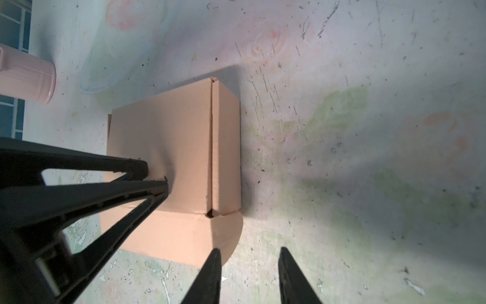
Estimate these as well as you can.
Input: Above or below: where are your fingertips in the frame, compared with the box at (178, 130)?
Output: The fingertips appear below the box at (178, 130) in the frame.
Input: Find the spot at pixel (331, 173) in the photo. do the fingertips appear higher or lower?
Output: The fingertips are lower in the photo.
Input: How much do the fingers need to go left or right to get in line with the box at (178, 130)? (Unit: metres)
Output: It comes to 0.057 m to the left.
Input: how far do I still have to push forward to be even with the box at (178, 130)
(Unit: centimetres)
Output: That'd be 7.2 cm.
